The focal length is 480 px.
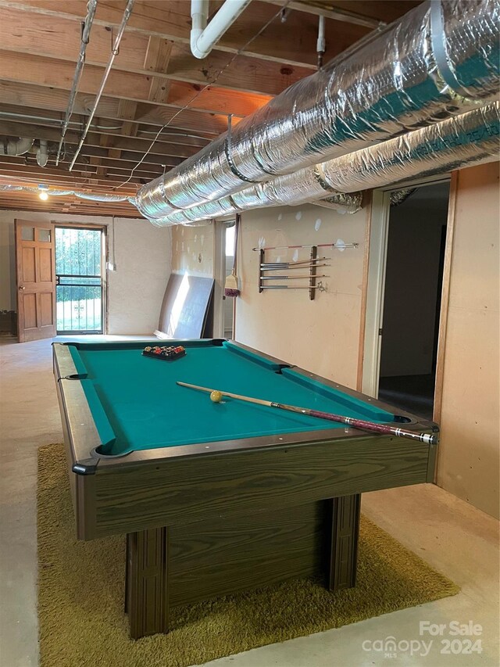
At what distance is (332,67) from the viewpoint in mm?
1936

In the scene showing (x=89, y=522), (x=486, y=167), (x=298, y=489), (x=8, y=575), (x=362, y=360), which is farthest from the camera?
(x=362, y=360)

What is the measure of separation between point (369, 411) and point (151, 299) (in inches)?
305

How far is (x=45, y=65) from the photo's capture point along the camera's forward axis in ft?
8.57

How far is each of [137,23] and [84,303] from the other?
837 centimetres

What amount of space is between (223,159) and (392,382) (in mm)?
3930

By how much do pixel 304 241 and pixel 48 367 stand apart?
3656mm

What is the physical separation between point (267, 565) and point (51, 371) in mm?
4659

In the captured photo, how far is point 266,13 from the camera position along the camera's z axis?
205cm

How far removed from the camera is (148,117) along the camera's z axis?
322cm

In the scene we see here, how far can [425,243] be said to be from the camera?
6.10 meters

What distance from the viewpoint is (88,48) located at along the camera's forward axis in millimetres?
2240

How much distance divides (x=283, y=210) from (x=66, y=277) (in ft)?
18.9

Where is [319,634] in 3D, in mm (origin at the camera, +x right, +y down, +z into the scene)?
(268, 1151, 1820)

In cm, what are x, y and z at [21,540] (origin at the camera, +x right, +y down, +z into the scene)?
(-115, 104, 239)

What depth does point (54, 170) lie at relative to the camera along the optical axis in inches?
197

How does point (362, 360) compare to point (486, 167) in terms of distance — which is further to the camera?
point (362, 360)

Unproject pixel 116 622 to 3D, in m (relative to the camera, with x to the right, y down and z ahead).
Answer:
(-0.52, 1.12, 1.85)

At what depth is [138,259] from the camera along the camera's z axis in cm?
912

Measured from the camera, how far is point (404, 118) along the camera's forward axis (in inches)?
66.0

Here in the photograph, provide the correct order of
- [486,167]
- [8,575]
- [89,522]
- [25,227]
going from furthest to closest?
[25,227], [486,167], [8,575], [89,522]

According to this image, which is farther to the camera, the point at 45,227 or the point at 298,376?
the point at 45,227
